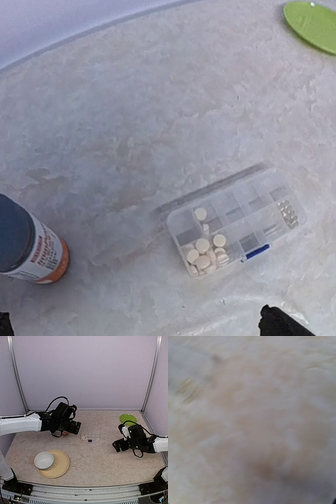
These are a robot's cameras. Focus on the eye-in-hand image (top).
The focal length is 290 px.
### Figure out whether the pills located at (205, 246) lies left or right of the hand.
Hmm, right.

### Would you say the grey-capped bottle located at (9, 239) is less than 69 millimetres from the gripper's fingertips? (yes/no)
No.

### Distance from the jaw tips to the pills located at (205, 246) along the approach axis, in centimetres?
14.8 centimetres from the fingertips.

